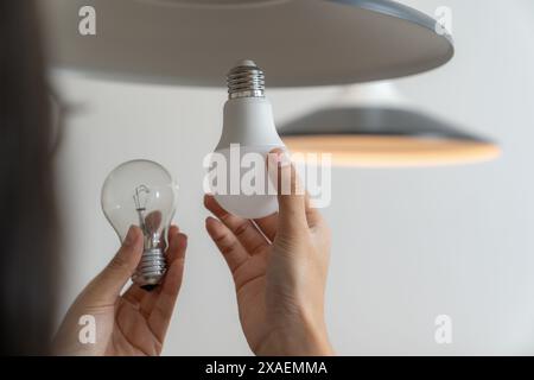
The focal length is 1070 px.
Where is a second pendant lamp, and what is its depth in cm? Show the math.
Pixel: (383, 132)
Edges: (284, 125), (497, 146)
Apparent span = sqrt((497 - 284)^2 + (146 - 125)^2) = 214 px
Physical span ≈ 38.0 cm
Depth = focal length * physical span / apparent span = 1070 * 38.0 / 214 = 190.0 cm
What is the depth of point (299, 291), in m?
1.70
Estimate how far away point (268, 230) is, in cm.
202.0
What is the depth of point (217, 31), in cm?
147.1
